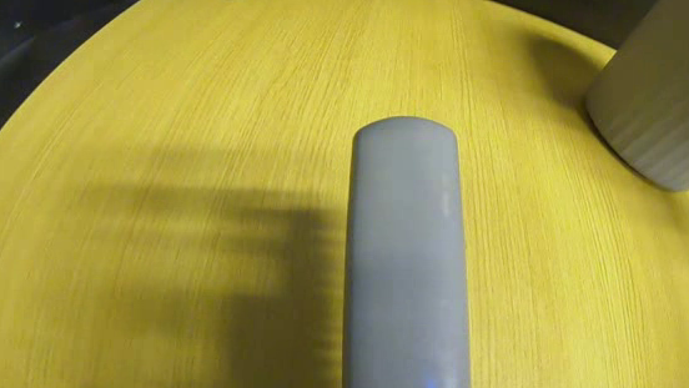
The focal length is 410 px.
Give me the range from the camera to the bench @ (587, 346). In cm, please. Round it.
21
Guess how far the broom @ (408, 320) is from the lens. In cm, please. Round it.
10
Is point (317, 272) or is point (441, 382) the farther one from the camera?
point (317, 272)
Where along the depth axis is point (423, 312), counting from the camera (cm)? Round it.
10
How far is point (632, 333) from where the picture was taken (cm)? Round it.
22
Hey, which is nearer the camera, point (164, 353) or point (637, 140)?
point (164, 353)
